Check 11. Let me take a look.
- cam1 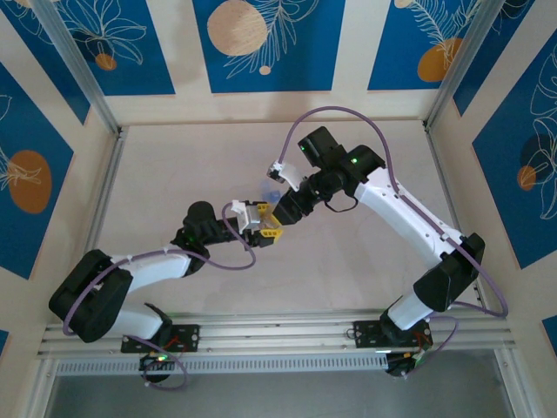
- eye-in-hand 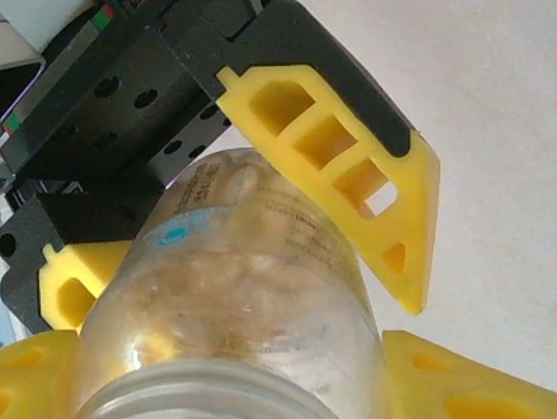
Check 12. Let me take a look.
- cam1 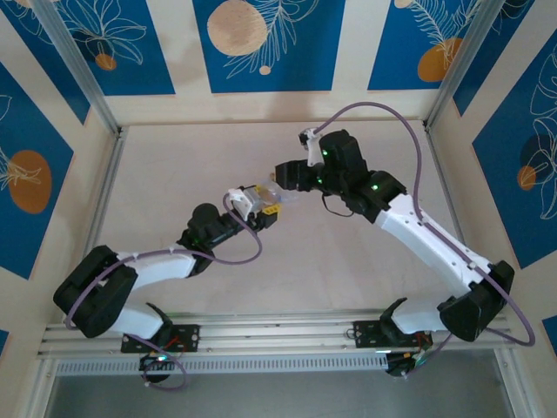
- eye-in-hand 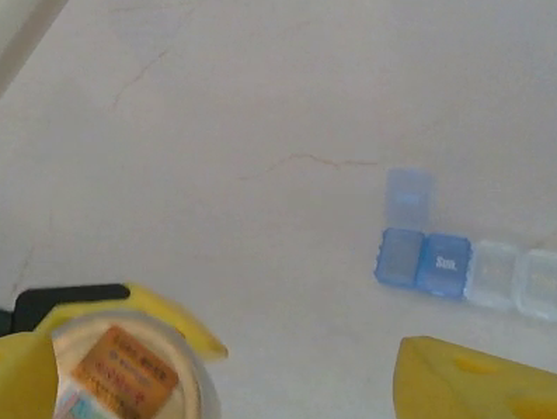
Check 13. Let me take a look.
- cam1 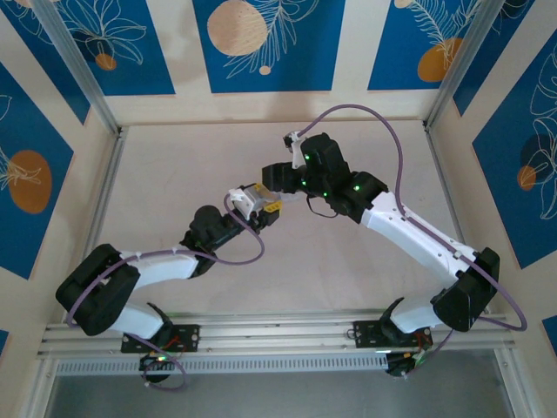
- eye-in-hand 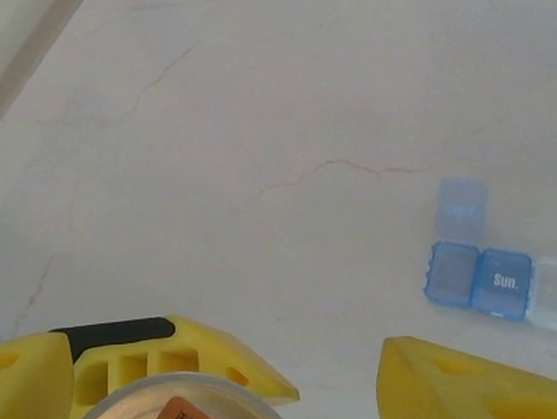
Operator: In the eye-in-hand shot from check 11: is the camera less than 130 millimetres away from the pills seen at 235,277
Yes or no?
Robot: yes
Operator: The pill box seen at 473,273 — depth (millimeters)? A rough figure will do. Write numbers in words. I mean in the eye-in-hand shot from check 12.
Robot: three hundred sixty-five millimetres
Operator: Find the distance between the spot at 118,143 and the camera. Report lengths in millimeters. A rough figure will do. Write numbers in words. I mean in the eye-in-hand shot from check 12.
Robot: five hundred thirty-nine millimetres
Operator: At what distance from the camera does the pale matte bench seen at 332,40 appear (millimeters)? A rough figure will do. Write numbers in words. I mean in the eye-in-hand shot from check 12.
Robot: five hundred two millimetres
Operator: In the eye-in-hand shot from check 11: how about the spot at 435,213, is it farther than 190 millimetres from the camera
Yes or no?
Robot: no
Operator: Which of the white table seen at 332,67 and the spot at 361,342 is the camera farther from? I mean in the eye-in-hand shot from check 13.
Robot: the white table seen at 332,67
